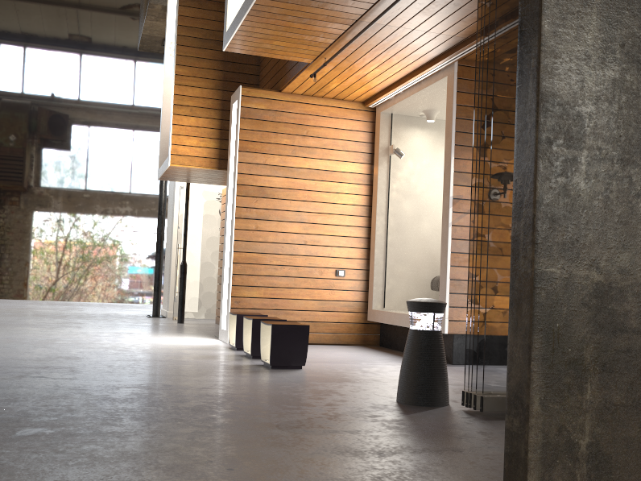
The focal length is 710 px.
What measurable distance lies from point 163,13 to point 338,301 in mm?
6055

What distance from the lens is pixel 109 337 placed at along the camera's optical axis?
848 cm

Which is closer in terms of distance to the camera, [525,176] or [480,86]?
[525,176]

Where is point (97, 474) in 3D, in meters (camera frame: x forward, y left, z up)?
(2.68, 0.85, -0.89)

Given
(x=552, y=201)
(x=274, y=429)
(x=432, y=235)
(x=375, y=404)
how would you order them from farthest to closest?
(x=432, y=235), (x=375, y=404), (x=274, y=429), (x=552, y=201)

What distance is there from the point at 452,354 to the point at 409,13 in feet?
10.9

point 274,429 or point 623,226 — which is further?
point 274,429

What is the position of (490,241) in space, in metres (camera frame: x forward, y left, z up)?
(4.41, -1.04, -0.01)

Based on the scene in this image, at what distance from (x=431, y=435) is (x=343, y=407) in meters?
0.84

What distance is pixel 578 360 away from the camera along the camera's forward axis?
2.61 metres

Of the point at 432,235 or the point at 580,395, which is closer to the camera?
the point at 580,395

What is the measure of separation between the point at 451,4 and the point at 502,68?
1580 millimetres

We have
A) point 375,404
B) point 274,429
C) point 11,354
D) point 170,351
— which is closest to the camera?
point 274,429

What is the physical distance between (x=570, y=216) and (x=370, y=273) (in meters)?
6.30

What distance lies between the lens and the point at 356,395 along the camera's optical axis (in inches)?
193

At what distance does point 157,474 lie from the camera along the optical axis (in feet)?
8.96

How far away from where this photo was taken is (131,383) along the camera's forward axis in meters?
4.95

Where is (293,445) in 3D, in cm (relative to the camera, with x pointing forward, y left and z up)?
(332, 13, -96)

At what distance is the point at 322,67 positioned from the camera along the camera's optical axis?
291 inches

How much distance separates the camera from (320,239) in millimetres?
8797

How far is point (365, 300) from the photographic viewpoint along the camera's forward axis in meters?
8.95

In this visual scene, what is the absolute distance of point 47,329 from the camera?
29.8ft

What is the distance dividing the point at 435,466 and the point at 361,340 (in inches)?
231
